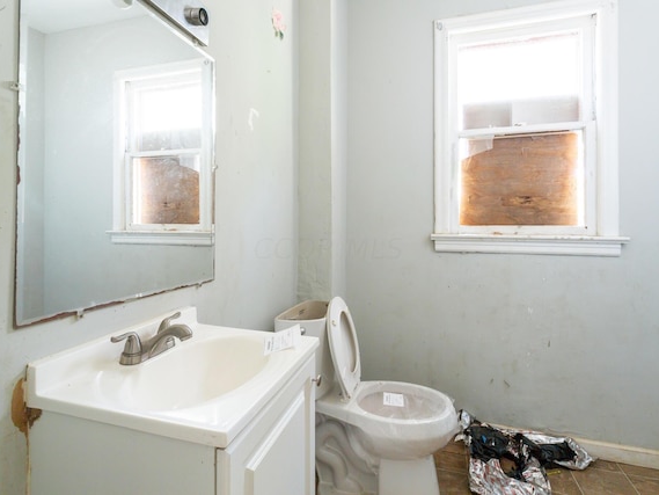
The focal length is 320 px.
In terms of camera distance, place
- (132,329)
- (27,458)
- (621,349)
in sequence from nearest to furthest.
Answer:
(27,458) < (132,329) < (621,349)

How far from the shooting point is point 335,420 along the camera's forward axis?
53.8 inches

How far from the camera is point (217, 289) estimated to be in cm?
114

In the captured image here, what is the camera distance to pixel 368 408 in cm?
146

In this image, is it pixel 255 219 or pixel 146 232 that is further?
pixel 255 219

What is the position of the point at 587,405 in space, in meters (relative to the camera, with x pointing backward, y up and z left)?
(-1.66, -0.81, -1.32)

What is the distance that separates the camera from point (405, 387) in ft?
5.11

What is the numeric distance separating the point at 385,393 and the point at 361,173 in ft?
4.01

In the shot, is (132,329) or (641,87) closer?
(132,329)

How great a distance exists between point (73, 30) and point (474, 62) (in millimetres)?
1876

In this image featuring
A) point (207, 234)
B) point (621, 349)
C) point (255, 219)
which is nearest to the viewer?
point (207, 234)

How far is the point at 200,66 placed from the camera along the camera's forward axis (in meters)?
1.05

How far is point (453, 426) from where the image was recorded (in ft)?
4.14

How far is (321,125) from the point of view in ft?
5.58

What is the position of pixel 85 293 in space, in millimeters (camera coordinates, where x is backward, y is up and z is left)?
(-707, -101, 537)

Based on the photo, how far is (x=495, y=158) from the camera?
181cm

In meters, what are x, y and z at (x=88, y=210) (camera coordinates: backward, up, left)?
(-0.74, 0.09, 0.55)

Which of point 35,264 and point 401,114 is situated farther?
point 401,114

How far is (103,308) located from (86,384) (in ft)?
0.55

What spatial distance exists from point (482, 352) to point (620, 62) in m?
1.61

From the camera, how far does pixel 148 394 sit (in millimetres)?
730

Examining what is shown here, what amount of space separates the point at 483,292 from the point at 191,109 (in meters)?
1.65

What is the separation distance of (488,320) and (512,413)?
0.50 metres
